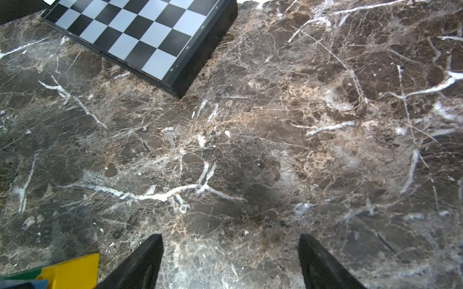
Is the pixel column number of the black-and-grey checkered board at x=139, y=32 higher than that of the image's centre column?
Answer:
no
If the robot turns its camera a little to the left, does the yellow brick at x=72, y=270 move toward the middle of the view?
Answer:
yes
